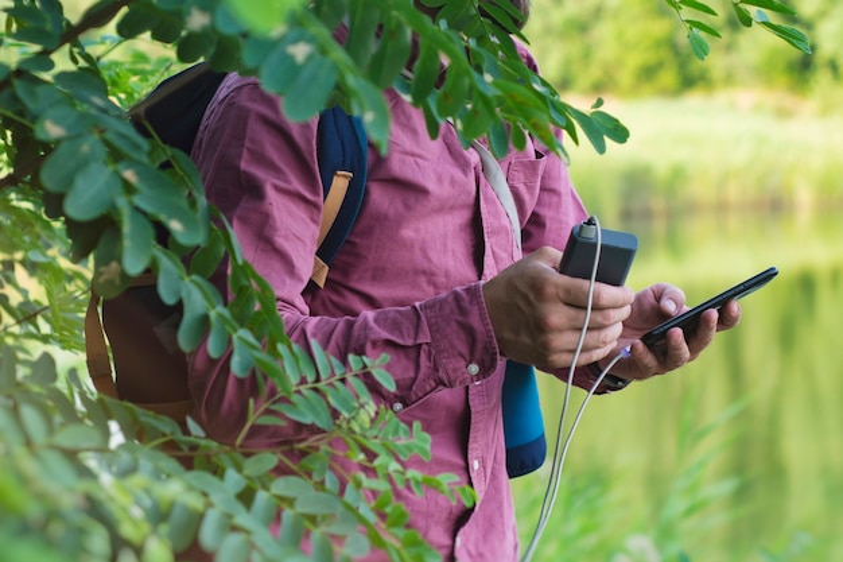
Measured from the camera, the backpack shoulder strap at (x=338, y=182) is 1.7 m away.
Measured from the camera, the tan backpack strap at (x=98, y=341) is 1.7 m away.
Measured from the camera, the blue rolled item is 2.0 m away.
